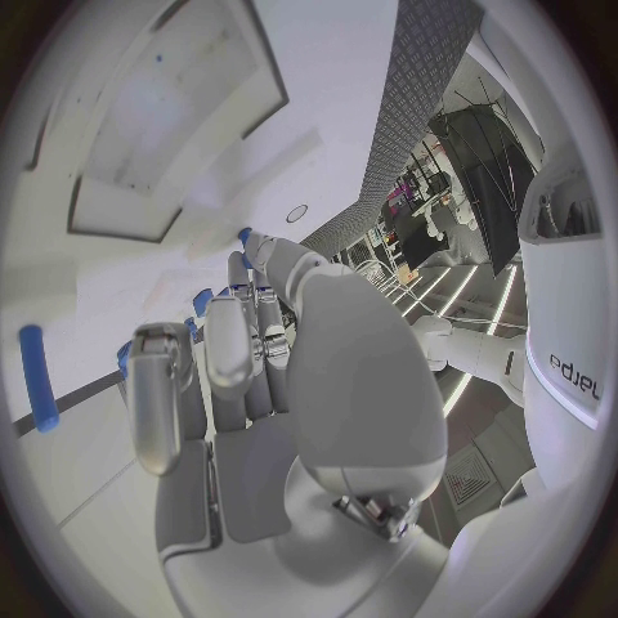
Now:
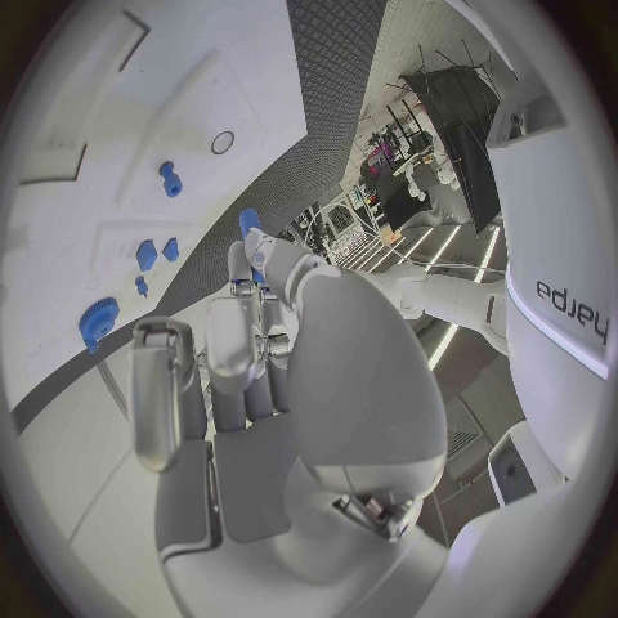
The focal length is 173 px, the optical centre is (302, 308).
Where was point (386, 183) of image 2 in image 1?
[406, 223]
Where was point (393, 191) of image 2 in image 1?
[412, 230]
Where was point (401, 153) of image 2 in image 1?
[420, 194]
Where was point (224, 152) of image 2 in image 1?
[295, 221]
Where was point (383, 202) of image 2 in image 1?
[401, 241]
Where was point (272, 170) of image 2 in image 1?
[322, 229]
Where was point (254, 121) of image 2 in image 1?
[325, 195]
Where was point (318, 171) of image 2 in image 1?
[355, 225]
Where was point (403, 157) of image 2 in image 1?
[422, 198]
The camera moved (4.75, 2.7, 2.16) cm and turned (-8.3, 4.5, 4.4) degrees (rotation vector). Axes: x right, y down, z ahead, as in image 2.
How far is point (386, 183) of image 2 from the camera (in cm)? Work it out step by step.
In image 1: (406, 223)
Lens distortion: too large to triangulate
Depth ≈ 220.8 cm
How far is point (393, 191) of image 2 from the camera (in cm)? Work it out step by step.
In image 1: (412, 230)
Lens distortion: too large to triangulate
Depth ≈ 230.9 cm
